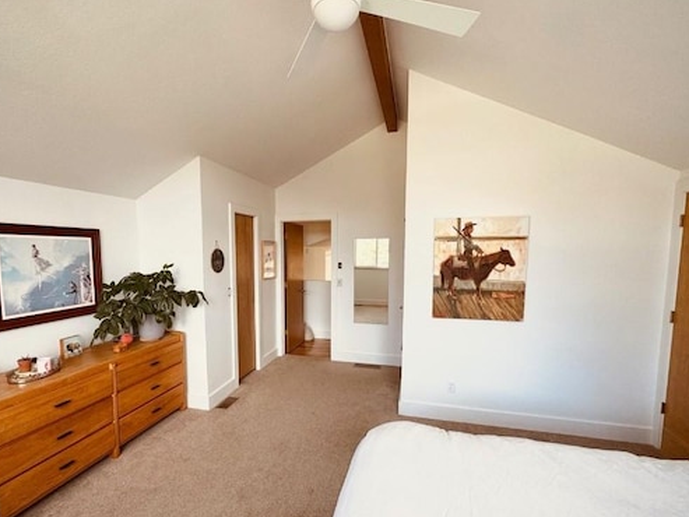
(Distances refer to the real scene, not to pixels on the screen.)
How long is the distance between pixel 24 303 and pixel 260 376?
255 cm

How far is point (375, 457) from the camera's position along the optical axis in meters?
1.44

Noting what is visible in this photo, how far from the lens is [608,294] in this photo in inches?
116

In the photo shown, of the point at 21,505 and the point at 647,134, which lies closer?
the point at 21,505

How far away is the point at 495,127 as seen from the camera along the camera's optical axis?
10.2 feet

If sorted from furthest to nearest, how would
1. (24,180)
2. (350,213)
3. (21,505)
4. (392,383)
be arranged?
(350,213), (392,383), (24,180), (21,505)

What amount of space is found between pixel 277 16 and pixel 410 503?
2620 mm

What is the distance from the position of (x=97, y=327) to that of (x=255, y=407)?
1611 mm

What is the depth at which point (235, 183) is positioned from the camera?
3905mm

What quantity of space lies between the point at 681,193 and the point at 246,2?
3.26m

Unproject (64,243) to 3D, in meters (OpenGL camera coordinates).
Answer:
(-2.18, 0.11, -2.51)

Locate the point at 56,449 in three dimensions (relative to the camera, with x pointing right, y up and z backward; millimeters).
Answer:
(-1785, -1184, -1888)

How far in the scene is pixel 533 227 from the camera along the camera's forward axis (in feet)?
9.98

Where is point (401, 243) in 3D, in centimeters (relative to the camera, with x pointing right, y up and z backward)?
(74, 17, -477)

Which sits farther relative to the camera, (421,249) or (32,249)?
(421,249)

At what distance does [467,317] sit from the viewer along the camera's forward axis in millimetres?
3125

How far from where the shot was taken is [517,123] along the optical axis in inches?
121

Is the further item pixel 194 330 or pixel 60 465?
pixel 194 330

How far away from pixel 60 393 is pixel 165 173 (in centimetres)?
204

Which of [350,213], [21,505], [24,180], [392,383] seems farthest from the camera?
[350,213]

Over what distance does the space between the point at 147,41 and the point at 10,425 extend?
2.22m

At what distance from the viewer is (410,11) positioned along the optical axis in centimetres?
143

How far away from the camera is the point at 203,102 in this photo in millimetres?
2554
